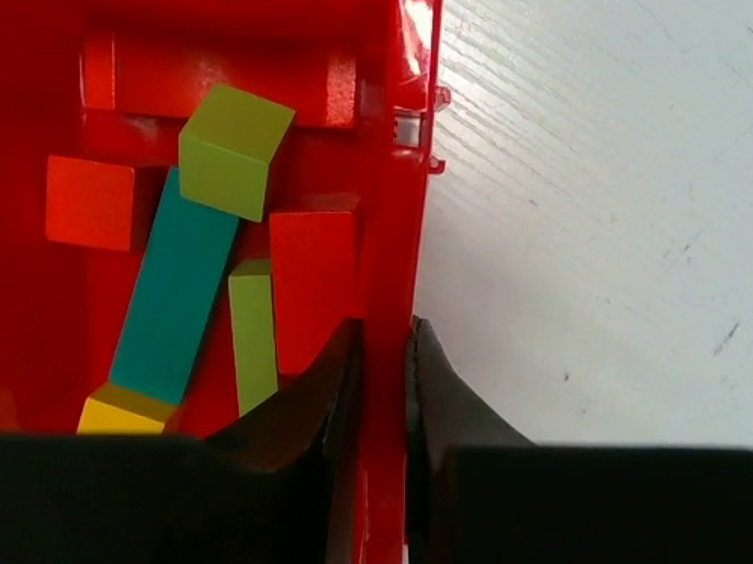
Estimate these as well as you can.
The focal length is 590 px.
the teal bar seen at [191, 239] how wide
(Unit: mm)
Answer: 24 millimeters
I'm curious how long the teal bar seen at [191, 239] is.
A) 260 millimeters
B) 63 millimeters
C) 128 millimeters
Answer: B
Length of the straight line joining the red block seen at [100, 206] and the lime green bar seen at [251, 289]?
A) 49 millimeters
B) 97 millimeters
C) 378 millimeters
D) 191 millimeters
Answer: A
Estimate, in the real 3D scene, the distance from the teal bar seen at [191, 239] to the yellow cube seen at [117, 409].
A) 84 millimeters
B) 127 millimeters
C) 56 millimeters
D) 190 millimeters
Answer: C
